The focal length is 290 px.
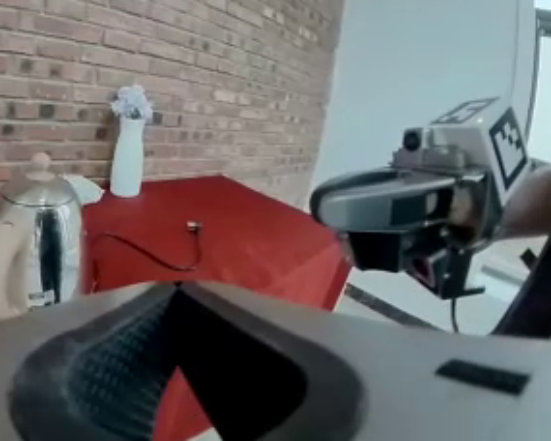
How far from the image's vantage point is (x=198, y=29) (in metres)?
0.74

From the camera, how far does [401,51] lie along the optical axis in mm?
1597

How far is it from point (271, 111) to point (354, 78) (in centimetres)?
88.2

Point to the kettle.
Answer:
[33, 242]

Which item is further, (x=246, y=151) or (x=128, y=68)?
(x=246, y=151)

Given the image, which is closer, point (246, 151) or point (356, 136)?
point (246, 151)

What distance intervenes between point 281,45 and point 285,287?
962 mm

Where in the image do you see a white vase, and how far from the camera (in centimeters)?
(124,151), 70.1 centimeters

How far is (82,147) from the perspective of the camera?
62.0 cm

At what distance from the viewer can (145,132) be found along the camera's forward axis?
0.76 meters

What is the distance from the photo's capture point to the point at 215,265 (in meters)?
0.61

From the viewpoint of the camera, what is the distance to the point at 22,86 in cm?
42.8

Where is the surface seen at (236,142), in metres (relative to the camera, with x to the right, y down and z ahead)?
(-0.139, -0.296, 1.095)

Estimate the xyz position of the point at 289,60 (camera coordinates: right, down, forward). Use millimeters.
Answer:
(94, -675, 1172)

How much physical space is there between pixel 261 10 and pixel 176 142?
2.029ft

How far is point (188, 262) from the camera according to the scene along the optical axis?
59.3 centimetres

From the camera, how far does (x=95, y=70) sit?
55.3 centimetres

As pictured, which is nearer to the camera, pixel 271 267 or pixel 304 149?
pixel 271 267

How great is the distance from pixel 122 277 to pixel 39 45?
54.8 cm
